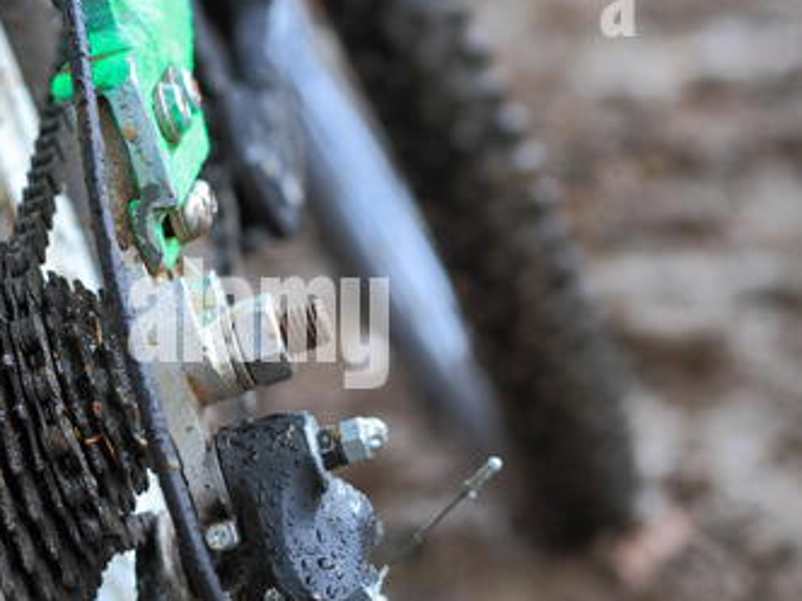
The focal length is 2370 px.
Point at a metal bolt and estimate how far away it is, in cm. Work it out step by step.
Pixel: (259, 341)
Edge pixels: (250, 298), (269, 384)
Size in the image = √((269 - 250)² + (384 - 298)²) = 88 px
Real size ≈ 1.7 cm
Depth = focal length · real size / size in the image = 2370 · 1.7 / 88 = 45.8 cm
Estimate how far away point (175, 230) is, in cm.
45.6
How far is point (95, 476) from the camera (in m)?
0.447
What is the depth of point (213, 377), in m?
0.459
